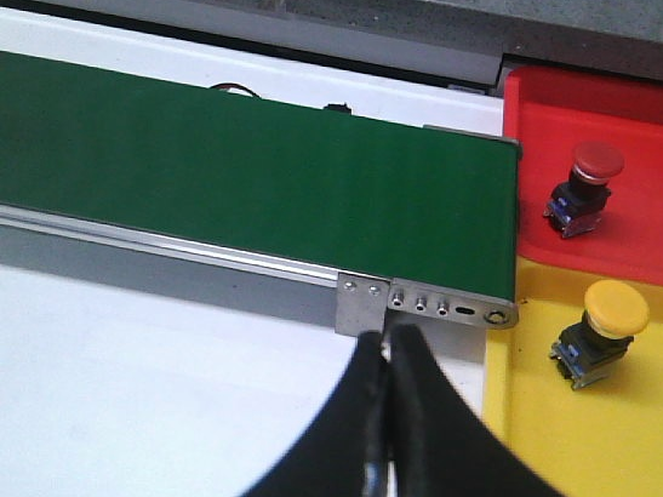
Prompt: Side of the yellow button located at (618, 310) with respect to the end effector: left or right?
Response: Pretty sure it's right.

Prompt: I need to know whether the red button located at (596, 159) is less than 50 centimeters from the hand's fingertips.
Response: yes

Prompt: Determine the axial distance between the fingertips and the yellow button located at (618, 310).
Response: That'd be 21.4 centimeters.

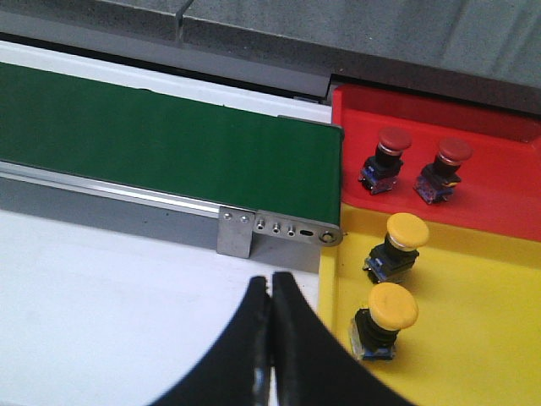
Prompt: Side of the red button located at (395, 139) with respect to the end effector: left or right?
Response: Pretty sure it's right.

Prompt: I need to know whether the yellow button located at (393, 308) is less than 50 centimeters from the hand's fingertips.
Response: yes

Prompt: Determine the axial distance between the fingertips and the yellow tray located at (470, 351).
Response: That'd be 20.5 centimeters.

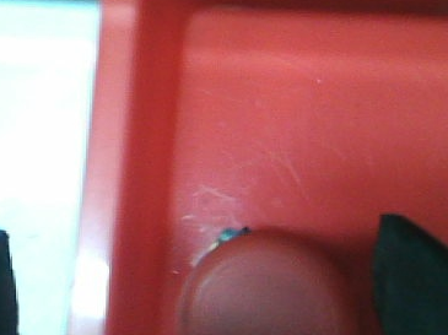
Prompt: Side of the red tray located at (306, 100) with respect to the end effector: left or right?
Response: Pretty sure it's right.

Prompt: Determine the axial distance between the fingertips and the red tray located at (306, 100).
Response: That'd be 10.4 centimeters.

